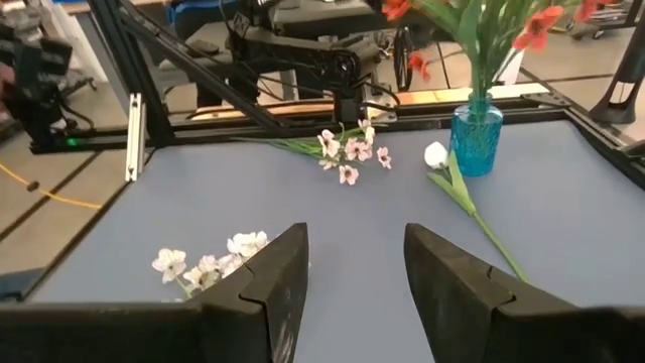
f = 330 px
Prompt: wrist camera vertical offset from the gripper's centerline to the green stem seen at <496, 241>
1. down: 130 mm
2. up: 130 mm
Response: 1. down: 130 mm

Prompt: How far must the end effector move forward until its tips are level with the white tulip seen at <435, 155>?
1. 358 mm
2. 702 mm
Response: 1. 358 mm

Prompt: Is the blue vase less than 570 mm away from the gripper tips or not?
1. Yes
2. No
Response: 1. Yes

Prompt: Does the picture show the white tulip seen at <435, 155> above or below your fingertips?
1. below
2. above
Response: 2. above

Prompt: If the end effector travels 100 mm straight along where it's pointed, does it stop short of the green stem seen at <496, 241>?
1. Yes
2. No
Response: 1. Yes

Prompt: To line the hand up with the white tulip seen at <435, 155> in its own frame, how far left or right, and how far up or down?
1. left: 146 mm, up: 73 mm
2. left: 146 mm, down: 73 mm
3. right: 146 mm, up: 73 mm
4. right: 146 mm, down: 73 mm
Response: 4. right: 146 mm, down: 73 mm

